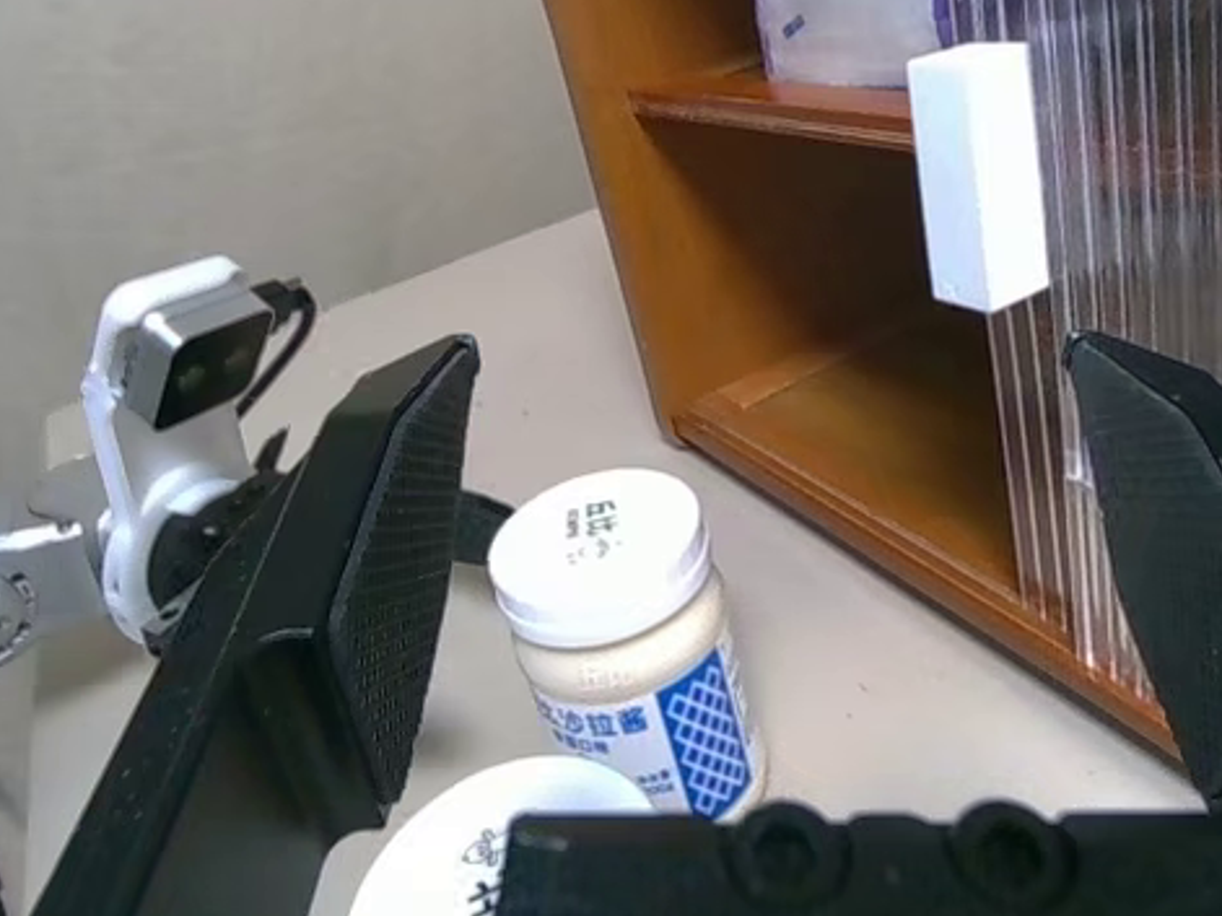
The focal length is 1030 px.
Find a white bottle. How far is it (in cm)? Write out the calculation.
Position in the image: (603, 572)
Endpoints: (531, 681), (728, 626)
Apparent size = sqrt((728 - 531)^2 + (681 - 626)^2) = 205 px
True size ≈ 5.1 cm
Distance from the camera = focal length * true size / apparent size = 1030 * 5.1 / 205 = 25.6 cm
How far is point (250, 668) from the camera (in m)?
0.07
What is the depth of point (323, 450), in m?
0.08
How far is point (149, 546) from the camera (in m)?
0.31
